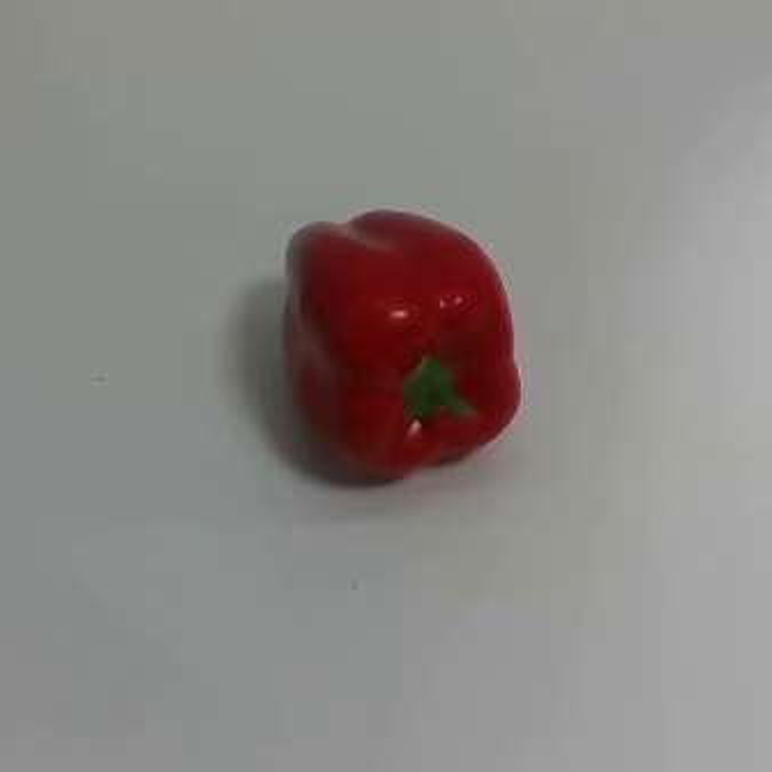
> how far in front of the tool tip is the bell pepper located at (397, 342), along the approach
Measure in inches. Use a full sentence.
To be level with the bell pepper located at (397, 342), the gripper must still advance 11.5 in.
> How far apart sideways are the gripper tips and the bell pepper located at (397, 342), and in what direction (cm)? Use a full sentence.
With respect to the gripper tips, the lateral displacement of the bell pepper located at (397, 342) is 1.9 cm right.
